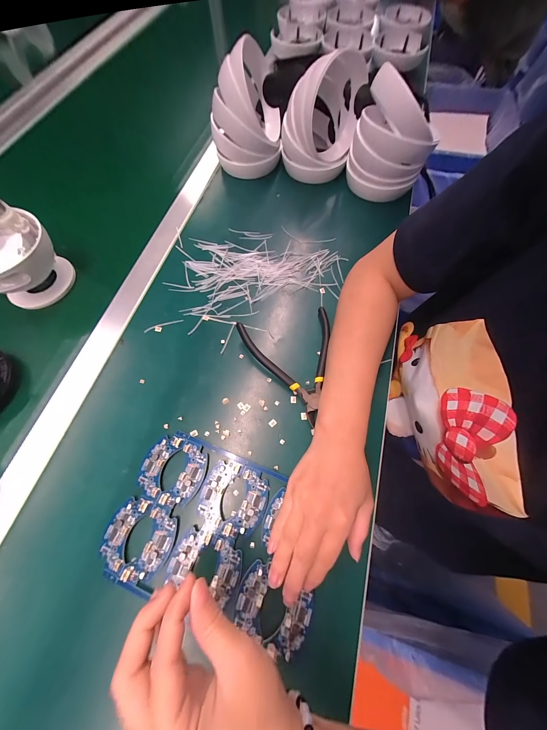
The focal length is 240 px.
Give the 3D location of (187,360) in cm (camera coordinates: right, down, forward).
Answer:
(-10.9, -0.6, 30.7)

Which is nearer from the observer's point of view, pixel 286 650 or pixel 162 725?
pixel 162 725

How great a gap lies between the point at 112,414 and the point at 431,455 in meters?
0.354

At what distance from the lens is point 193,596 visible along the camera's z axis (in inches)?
6.07

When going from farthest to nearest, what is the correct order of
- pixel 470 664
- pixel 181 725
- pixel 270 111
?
pixel 270 111, pixel 470 664, pixel 181 725

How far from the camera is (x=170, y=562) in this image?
225 mm

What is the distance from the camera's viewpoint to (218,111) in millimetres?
373

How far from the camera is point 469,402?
0.212 metres

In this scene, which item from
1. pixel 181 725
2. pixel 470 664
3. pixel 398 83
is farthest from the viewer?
pixel 398 83

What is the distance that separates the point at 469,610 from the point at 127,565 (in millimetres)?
726

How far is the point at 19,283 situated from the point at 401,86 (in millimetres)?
607

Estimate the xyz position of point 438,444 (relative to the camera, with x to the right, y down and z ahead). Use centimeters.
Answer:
(15.8, 7.6, 23.3)

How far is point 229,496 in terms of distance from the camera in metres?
0.249

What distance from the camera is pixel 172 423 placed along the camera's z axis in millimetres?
278

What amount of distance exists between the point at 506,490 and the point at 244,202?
19.74 inches

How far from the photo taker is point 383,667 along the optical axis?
12.82 inches

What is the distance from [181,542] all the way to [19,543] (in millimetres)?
161

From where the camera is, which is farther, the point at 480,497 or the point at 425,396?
the point at 425,396

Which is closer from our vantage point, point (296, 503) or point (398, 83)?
point (296, 503)

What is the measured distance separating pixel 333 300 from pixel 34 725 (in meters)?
0.490

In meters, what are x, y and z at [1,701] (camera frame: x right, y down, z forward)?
(-0.226, 0.279, 0.202)

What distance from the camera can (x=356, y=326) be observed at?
26.1 cm

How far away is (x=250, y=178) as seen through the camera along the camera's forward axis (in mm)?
450
